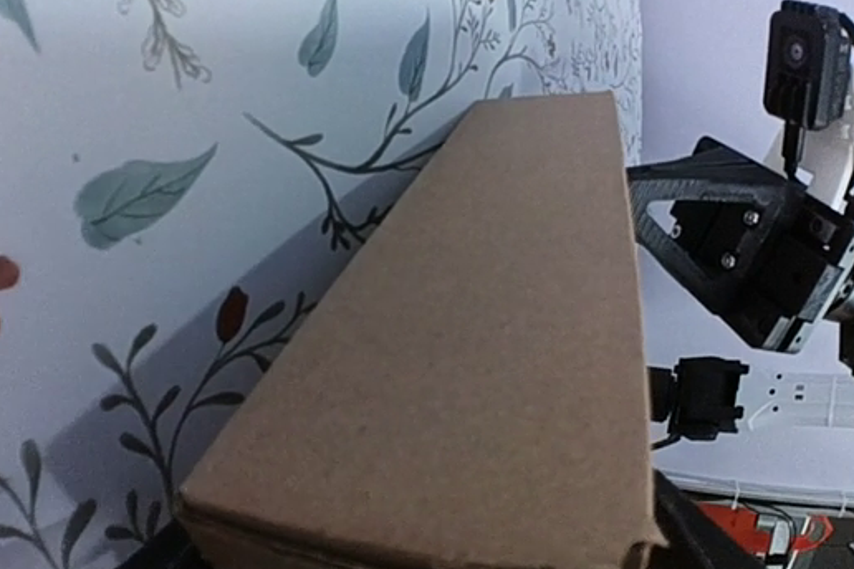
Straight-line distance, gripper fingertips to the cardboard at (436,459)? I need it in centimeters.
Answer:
4.0cm
